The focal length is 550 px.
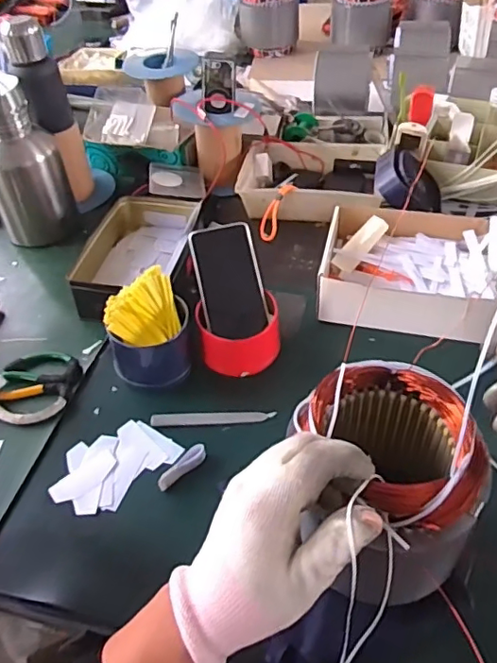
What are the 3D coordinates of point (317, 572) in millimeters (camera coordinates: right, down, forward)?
(40, 136, 327)

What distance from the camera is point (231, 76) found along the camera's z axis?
2.906 ft

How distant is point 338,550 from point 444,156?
0.78 metres

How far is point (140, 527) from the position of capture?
574 mm

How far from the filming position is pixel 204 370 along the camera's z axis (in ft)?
2.27

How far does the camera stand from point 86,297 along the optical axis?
751 millimetres

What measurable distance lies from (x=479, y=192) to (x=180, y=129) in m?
0.55

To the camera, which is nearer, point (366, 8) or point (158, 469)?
point (158, 469)

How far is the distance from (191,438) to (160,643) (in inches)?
11.63

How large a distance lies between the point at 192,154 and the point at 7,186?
33.6 cm

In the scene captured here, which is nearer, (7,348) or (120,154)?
(7,348)

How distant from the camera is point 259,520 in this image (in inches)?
13.09

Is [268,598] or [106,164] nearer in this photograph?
[268,598]

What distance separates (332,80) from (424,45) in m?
0.25

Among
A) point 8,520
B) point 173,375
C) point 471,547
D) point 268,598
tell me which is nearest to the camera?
point 268,598

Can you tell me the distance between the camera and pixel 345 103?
1.05m

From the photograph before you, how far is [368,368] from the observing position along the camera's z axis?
464mm

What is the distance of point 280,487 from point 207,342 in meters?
0.35

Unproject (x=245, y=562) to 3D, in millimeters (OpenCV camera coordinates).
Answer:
(-1, 133, 333)

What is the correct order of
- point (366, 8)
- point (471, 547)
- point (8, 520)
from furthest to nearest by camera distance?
1. point (366, 8)
2. point (8, 520)
3. point (471, 547)

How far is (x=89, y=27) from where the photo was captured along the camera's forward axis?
175.5 cm

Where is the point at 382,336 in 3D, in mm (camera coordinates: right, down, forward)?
(177, 5, 723)

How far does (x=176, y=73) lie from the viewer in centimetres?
109.9
